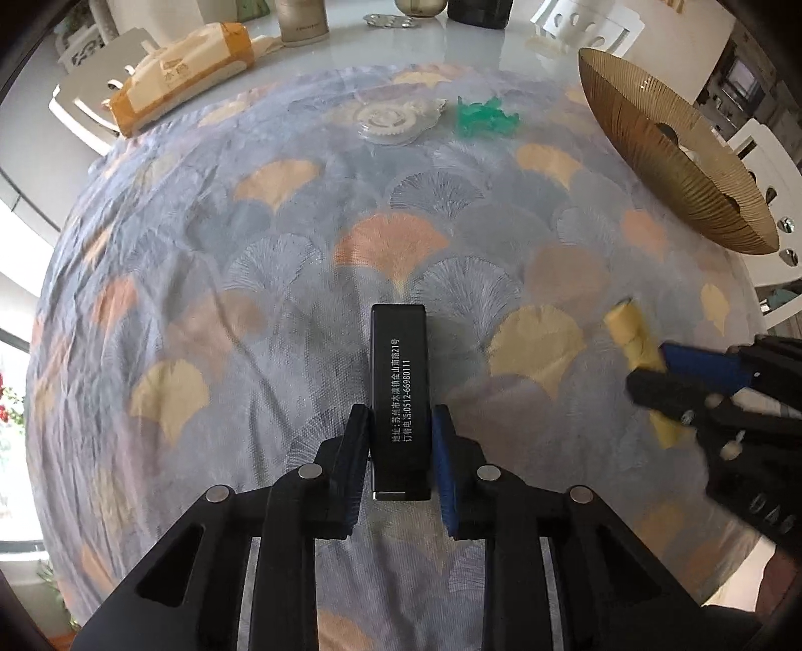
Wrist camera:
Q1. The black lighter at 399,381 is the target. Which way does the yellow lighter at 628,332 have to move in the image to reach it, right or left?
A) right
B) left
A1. B)

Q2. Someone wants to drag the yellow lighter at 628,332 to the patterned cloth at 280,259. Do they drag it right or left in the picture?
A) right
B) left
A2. B)

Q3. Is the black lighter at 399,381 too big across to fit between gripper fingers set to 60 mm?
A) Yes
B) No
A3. B)

